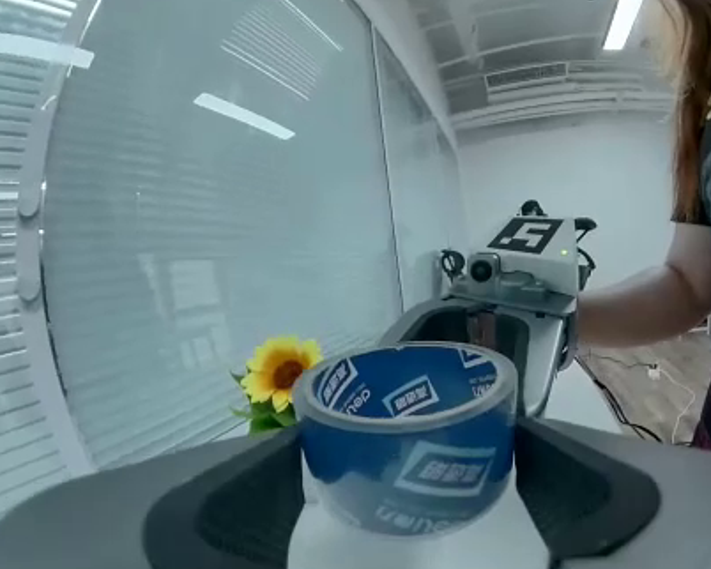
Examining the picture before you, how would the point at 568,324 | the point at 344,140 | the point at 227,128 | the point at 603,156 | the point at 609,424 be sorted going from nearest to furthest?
1. the point at 568,324
2. the point at 609,424
3. the point at 227,128
4. the point at 344,140
5. the point at 603,156

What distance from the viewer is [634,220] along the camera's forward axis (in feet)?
6.676

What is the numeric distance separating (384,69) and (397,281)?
1131mm

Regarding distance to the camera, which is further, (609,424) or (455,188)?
(455,188)

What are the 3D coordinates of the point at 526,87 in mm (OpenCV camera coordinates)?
(1696, -2116, 2054)

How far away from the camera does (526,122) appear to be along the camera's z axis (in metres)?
2.553

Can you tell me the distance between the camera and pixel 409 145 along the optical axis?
1.395 metres

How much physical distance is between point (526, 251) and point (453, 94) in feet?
11.641

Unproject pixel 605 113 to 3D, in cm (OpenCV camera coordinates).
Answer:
(297.7, -218.5, 206.6)

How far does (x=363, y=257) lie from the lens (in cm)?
90.6

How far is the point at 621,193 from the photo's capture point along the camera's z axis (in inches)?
82.09

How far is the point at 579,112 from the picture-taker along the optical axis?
2066 mm

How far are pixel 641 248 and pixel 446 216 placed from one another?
253.4 cm

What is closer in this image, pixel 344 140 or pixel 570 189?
pixel 344 140

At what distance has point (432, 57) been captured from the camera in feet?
7.344

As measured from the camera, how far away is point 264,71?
56.7 cm

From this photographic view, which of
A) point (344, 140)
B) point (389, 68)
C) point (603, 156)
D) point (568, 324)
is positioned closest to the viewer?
point (568, 324)

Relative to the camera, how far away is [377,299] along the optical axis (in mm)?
962

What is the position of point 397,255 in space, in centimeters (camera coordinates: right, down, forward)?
(17.6, -12.6, 112.6)

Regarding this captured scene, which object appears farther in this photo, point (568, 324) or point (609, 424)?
point (609, 424)

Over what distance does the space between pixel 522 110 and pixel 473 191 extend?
1.100 metres

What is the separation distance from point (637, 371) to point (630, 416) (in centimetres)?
73.3

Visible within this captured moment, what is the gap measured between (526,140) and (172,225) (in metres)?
3.575
